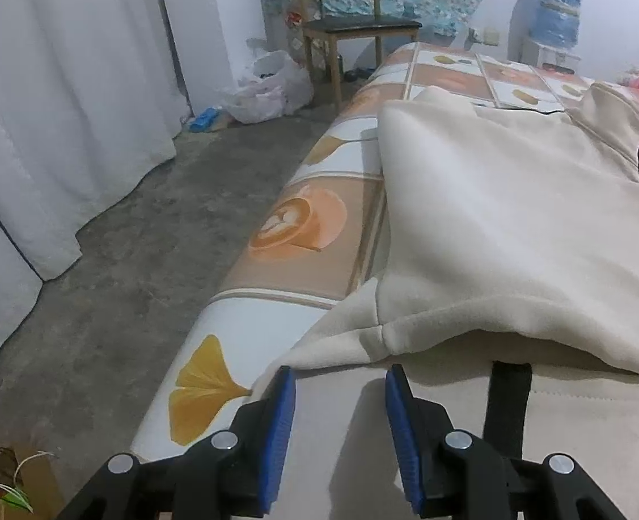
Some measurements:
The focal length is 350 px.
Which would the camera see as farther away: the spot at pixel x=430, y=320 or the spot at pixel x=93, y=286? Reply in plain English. The farther one is the spot at pixel x=93, y=286.
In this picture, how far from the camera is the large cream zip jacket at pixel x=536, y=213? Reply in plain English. Roughly 16.2 cm from the viewpoint.
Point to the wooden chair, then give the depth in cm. x=349, y=26, 113.5 cm
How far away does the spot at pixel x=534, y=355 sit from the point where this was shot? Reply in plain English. About 11.6 cm.
